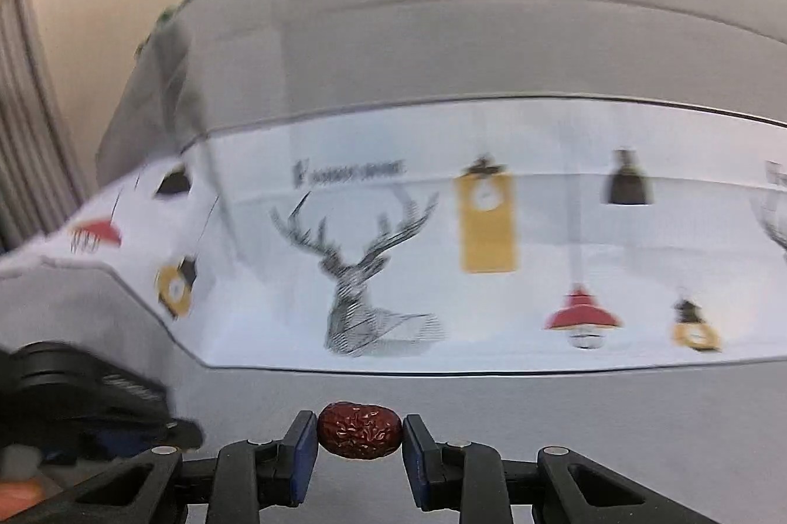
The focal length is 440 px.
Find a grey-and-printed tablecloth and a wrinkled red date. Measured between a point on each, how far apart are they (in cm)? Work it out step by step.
Grey-and-printed tablecloth: pixel (482, 397), depth: about 38.3 cm
Wrinkled red date: pixel (359, 431), depth: about 13.0 cm
Difference in the image plane: about 11.7 cm
Depth difference = 38.3 - 13.0 = 25.3 cm
Total distance = sqrt(difference in the image plane^2 + depth difference^2) = sqrt(11.7^2 + 25.3^2) = 27.9 cm
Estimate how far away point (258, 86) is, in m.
0.471
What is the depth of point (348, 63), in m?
0.448
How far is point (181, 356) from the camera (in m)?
0.453
